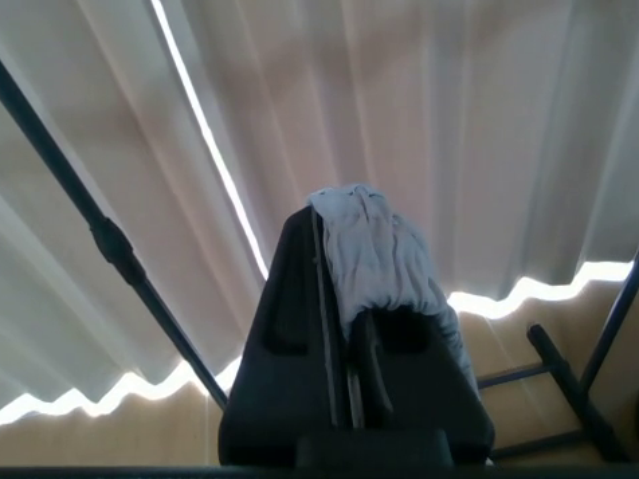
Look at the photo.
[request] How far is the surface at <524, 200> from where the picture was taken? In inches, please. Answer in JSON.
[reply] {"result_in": 40.8}
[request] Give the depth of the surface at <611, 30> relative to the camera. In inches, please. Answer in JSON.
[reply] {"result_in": 31.1}
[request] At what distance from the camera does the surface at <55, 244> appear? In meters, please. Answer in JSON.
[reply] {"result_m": 0.873}
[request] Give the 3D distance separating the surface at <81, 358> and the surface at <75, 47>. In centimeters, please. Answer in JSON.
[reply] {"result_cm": 85.8}
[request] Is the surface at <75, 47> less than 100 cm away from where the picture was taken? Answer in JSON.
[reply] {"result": true}
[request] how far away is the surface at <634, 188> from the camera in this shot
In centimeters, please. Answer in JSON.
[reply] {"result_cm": 108.7}
